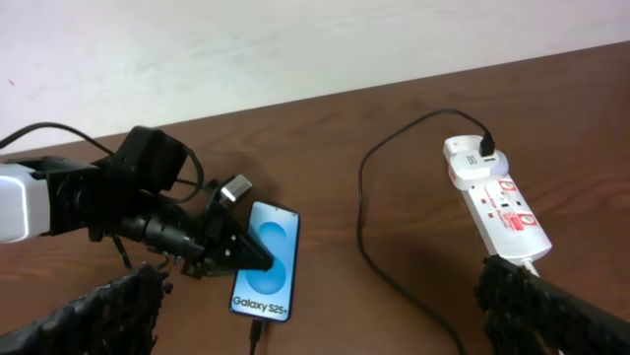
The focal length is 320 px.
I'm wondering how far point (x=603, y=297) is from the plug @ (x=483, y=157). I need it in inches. That's roughly 7.6in.
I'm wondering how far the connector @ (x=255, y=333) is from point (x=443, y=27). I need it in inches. That's roughly 23.4in.
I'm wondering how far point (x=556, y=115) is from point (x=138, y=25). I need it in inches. That's roughly 28.8in.
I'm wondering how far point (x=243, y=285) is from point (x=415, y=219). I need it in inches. That's roughly 9.8in.
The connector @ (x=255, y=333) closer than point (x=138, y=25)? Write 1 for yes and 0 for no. 1
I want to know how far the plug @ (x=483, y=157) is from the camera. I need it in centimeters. About 42.2cm from the camera.
